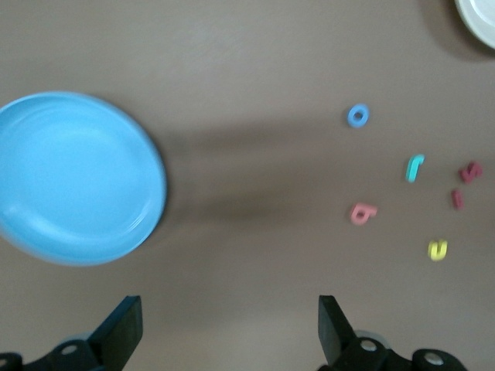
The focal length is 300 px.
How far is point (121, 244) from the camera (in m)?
0.366
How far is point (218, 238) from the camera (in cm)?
39.4
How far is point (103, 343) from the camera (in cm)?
11.4
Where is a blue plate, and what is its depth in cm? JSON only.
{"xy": [83, 189], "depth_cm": 35.4}
